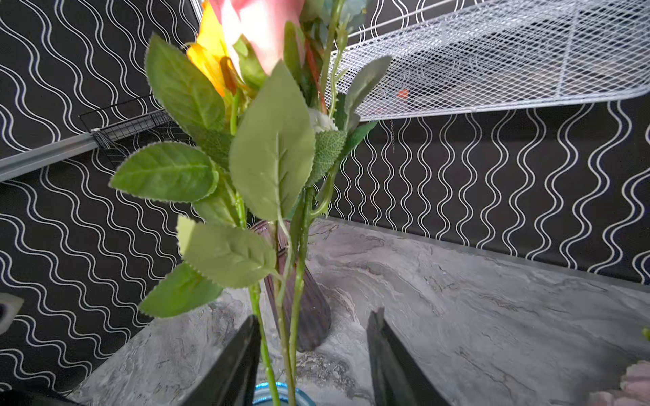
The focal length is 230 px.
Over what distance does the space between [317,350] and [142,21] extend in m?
0.762

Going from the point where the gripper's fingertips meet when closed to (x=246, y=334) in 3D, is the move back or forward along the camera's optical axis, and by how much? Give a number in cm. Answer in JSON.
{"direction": "back", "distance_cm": 1.8}

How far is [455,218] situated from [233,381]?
56.7 cm

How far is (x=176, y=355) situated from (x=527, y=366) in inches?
23.54

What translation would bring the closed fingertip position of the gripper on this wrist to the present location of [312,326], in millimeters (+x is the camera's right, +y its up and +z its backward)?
(-6, -152, -291)

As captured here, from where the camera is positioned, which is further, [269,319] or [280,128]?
[269,319]

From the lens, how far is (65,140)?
17.01 inches

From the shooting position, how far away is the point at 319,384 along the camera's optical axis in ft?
1.168

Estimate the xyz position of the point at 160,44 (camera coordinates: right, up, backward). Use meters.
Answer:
(-0.080, 0.075, -0.118)

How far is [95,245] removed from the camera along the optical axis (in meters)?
0.503

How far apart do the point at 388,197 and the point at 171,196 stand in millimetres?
561

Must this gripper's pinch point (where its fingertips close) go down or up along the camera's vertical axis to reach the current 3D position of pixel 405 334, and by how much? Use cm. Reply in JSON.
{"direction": "down", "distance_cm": 16.4}

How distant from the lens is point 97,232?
1.650ft

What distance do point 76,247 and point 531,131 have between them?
0.892 meters

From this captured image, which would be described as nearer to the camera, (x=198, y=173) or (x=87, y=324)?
(x=198, y=173)

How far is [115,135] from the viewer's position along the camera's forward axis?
0.486m

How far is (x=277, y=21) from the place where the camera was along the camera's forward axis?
0.339ft

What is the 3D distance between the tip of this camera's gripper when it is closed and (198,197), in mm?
81

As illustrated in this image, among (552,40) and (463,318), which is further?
(463,318)

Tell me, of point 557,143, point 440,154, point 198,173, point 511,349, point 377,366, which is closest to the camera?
point 377,366

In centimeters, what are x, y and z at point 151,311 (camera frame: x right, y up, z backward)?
(-7.1, -4.6, -9.9)

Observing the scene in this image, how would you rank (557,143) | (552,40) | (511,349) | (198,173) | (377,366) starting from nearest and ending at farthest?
(377,366)
(198,173)
(552,40)
(511,349)
(557,143)

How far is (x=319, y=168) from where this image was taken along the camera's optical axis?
0.121 metres

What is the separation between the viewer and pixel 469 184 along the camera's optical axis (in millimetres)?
467

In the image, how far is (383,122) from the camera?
53.6cm

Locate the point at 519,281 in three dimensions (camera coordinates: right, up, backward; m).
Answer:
(0.374, -0.141, -0.415)

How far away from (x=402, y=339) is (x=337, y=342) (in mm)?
110
